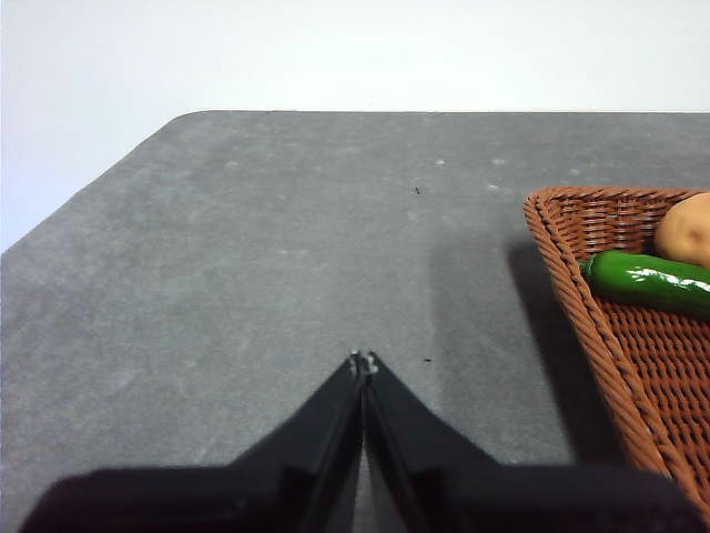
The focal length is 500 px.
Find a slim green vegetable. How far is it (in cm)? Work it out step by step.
Pixel: (627, 278)
Edge pixels: (642, 304), (651, 256)
Span in the image = sqrt((651 - 642)^2 + (304 - 256)^2) = 49 px
Physical span ≈ 3.1 cm
Distance = focal length * physical span / span in the image = 500 * 3.1 / 49 = 31.6 cm
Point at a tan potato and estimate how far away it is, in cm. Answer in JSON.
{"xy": [683, 228], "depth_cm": 31.8}
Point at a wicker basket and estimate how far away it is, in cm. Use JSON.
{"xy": [649, 355], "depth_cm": 28.7}
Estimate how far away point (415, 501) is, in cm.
7.0
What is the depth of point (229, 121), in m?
0.714
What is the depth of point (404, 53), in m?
0.702
